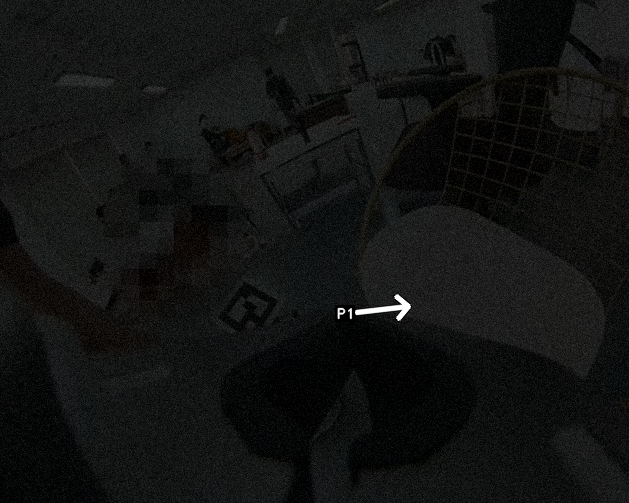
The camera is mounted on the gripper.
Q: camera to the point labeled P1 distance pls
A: 11.6 inches from the camera.
